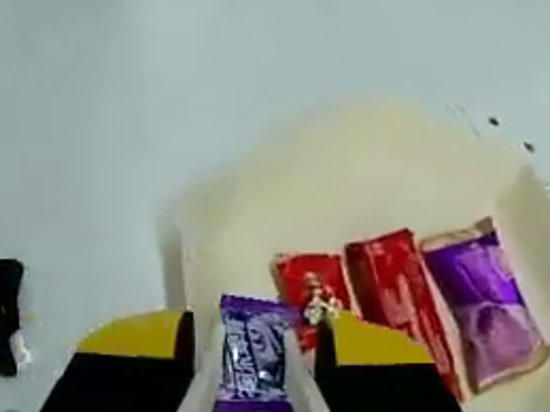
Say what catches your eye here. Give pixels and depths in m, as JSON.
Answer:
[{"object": "small purple snack packet", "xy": [251, 353], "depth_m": 0.135}]

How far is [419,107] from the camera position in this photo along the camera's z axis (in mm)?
295

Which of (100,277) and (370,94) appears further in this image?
(370,94)

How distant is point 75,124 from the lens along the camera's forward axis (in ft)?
0.74

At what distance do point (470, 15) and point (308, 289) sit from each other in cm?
36.0

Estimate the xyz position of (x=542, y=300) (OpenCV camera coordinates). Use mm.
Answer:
(143, 58, 210)

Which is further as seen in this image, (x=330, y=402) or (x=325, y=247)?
(x=325, y=247)

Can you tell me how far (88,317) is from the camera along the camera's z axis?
0.17 m

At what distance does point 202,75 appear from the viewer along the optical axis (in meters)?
0.27

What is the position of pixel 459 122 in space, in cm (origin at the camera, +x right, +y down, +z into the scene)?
(13.1, -5.4, 29.4)

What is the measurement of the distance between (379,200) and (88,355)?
0.18 meters

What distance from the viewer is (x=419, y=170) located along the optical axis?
9.59 inches

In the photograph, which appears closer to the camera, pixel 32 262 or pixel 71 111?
pixel 32 262

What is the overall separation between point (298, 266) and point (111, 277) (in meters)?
0.08

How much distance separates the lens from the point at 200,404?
7.5 cm

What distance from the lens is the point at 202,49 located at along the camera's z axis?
0.28 meters

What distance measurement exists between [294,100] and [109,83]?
0.11 meters

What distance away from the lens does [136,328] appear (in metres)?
0.09
